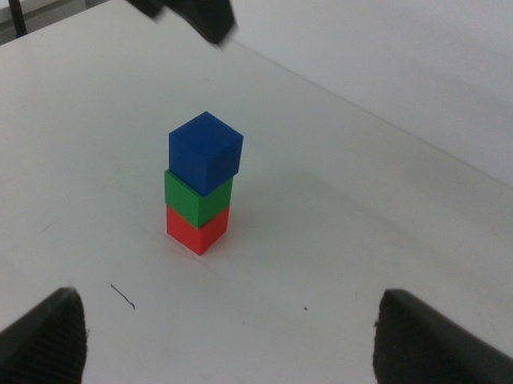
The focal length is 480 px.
The horizontal offset in the image from the tool tip to the blue cube at x=205, y=143 is 0.010 m left.
In the photo, the green cube at x=199, y=208 is found to the left of the gripper.
The gripper's remaining advance to be level with the green cube at x=199, y=208 is 0.343 m.
Measured along the approach axis, the fingertips are short of the blue cube at x=205, y=143 by 0.323 m.
